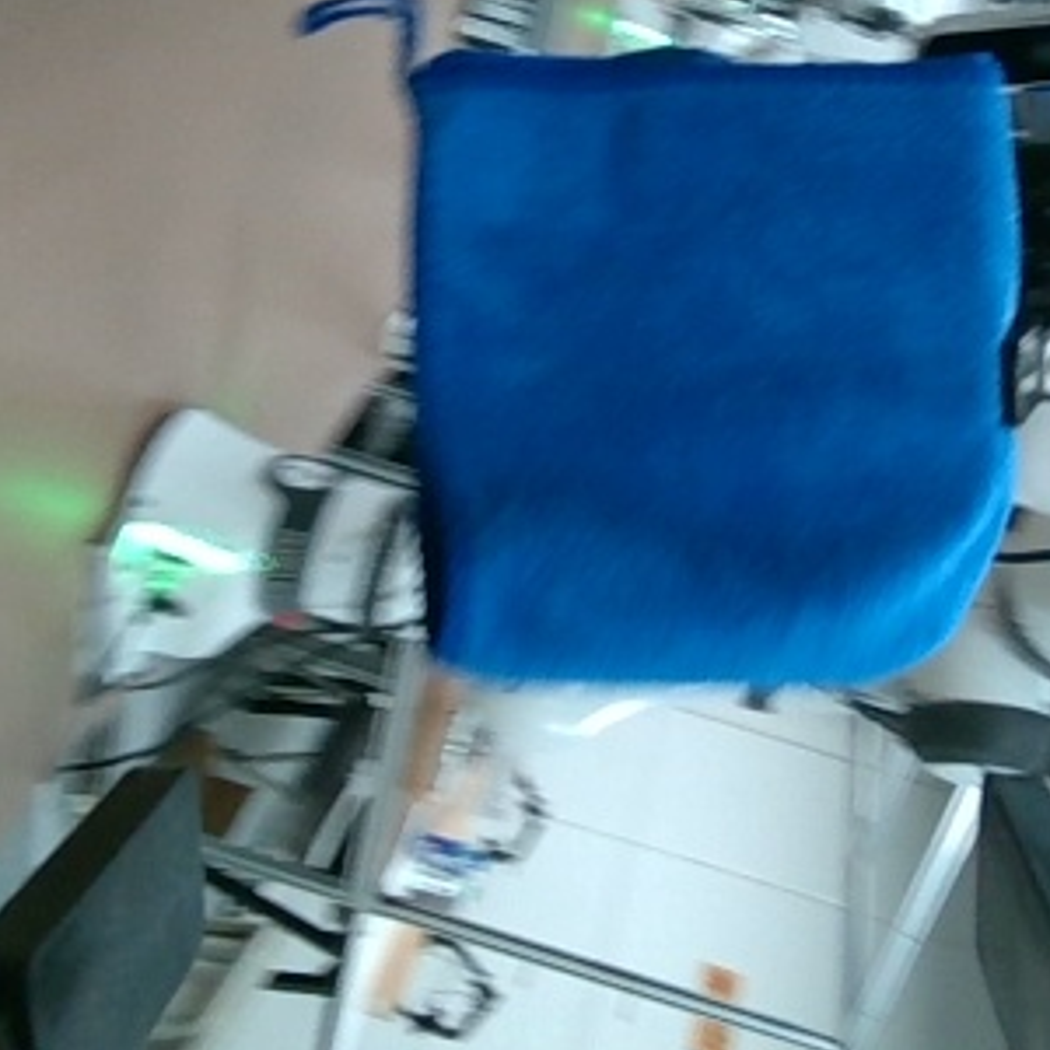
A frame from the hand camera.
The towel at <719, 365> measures 8.9 cm across.
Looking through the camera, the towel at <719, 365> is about 20.4 cm away.
